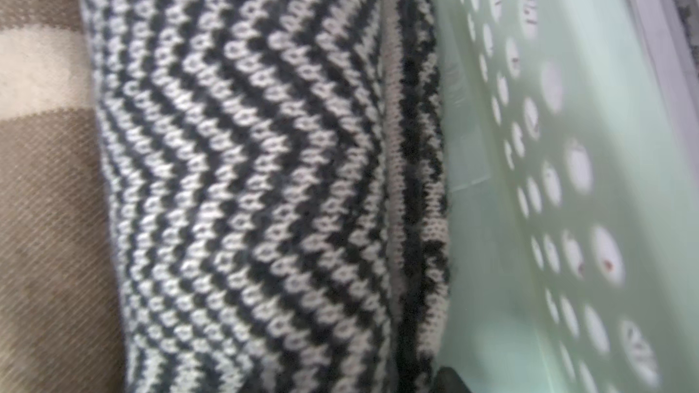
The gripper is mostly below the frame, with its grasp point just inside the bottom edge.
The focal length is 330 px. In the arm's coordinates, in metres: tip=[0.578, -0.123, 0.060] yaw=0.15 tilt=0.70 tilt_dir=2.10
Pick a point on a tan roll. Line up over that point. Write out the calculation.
Tan roll: pixel (27, 243)
Going straight down, the gripper lands at: (357, 388)
Gap right in the image ~ -0.113 m
Gap up in the image ~ 0.039 m
Image right, in the arm's axes = (cos(yaw), sin(yaw)) = (cos(0.15), sin(0.15)) = (0.989, 0.149)
Image up, in the arm's axes = (-sin(yaw), cos(yaw)) = (-0.149, 0.989)
Move = gap right * image right + gap up * image up = -0.113 * (0.989, 0.149) + 0.039 * (-0.149, 0.989) = (-0.118, 0.022) m
Goal = tip + move = (0.578, -0.123) + (-0.118, 0.022) = (0.460, -0.101) m
Length of the move = sqrt((-0.118)**2 + 0.022**2) = 0.120 m
Lined up already (within 0.02 m)? 0.120 >= 0.02, so no
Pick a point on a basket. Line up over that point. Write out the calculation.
Basket: pixel (599, 269)
Going straight down, the gripper lands at: (357, 388)
Gap right in the image ~ 0.056 m
Gap up in the image ~ 0.033 m
Image right, in the arm's axes = (cos(yaw), sin(yaw)) = (cos(0.15), sin(0.15)) = (0.989, 0.149)
Image up, in the arm's axes = (-sin(yaw), cos(yaw)) = (-0.149, 0.989)
Move = gap right * image right + gap up * image up = 0.056 * (0.989, 0.149) + 0.033 * (-0.149, 0.989) = (0.050, 0.041) m
Goal = tip + move = (0.578, -0.123) + (0.050, 0.041) = (0.628, -0.082) m
Length of the move = sqrt(0.050**2 + 0.041**2) = 0.065 m
Lined up already (within 0.02 m)? 0.065 >= 0.02, so no
